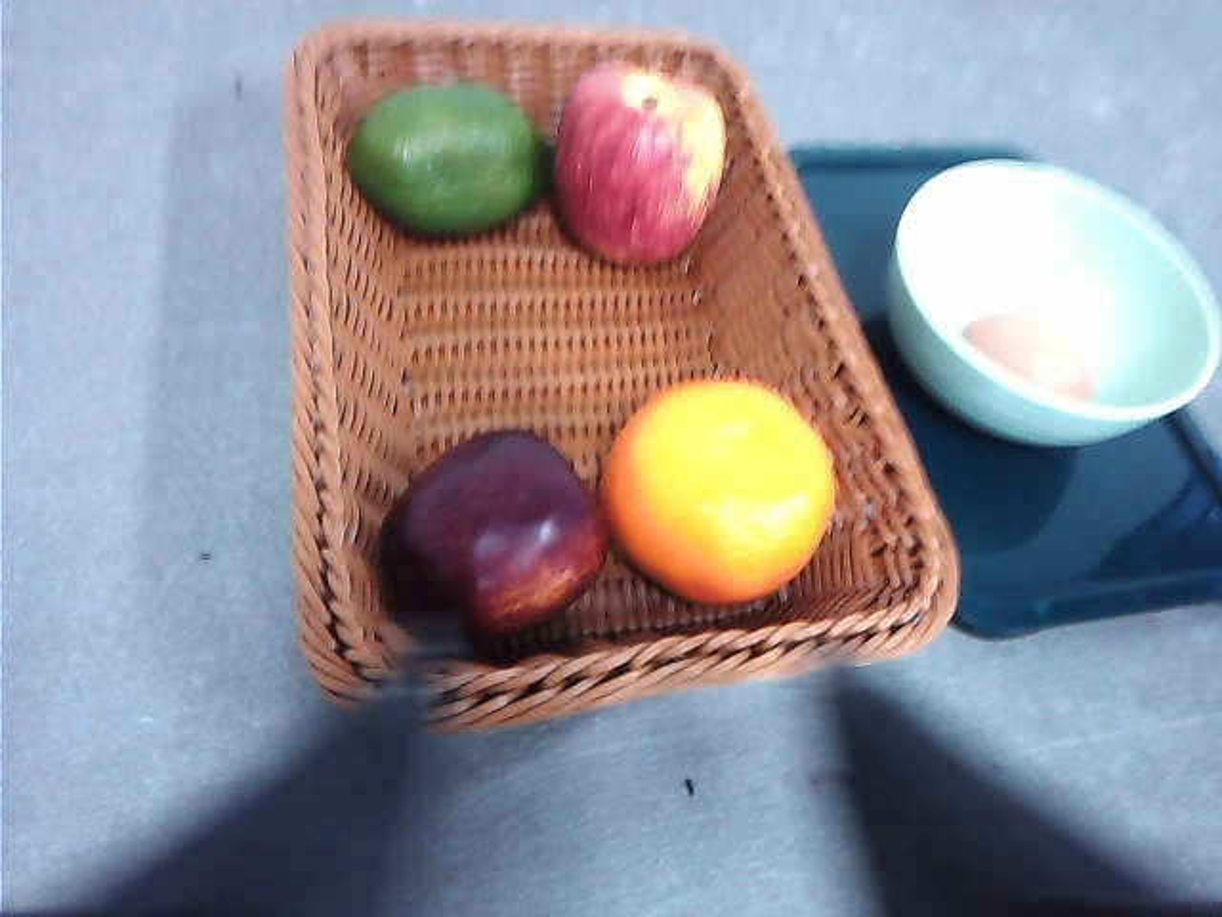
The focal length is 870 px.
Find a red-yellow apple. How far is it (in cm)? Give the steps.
Position in the image: (642, 134)
Edge pixels: (612, 260), (658, 75)
Size in the image = sqrt((658 - 612)^2 + (260 - 75)^2) = 191 px
Real size ≈ 7.6 cm
Distance from the camera = focal length * real size / size in the image = 870 * 7.6 / 191 = 34.6 cm
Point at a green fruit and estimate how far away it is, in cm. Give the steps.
Position in the image: (447, 157)
Edge pixels: (346, 159), (547, 159)
Size in the image = 547 - 346 = 201 px
Real size ≈ 8.0 cm
Distance from the camera = focal length * real size / size in the image = 870 * 8.0 / 201 = 34.6 cm
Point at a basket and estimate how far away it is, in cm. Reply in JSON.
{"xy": [430, 344], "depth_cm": 34.8}
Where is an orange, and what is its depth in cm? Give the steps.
Position in the image: (718, 482)
Edge pixels: (639, 411), (798, 570)
Size in the image = sqrt((798 - 639)^2 + (570 - 411)^2) = 225 px
Real size ≈ 7.2 cm
Distance from the camera = focal length * real size / size in the image = 870 * 7.2 / 225 = 27.8 cm
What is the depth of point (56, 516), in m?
0.30
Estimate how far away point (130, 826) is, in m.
0.25
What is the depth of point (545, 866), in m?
0.27
